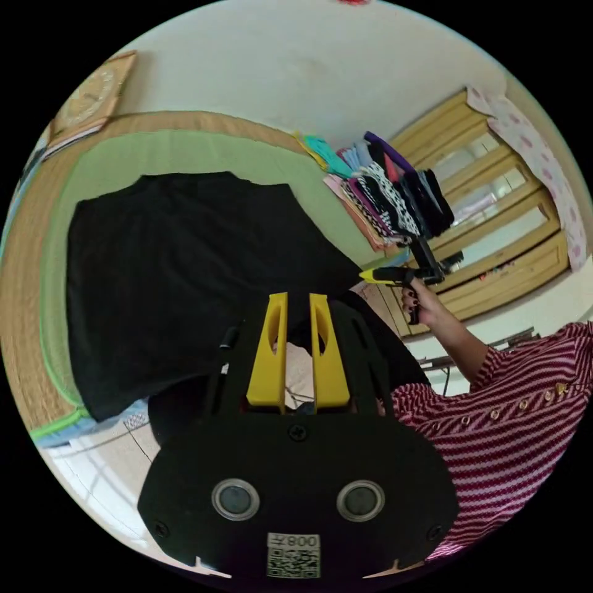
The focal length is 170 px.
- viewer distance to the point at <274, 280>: 55.8 cm
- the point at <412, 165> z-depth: 148.6 cm
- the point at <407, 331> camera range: 264.1 cm
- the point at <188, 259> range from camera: 40.4 cm
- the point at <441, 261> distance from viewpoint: 213.2 cm
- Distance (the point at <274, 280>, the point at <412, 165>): 244.3 cm
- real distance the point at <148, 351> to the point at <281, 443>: 40.3 cm
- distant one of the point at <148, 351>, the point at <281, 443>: the point at <148, 351>
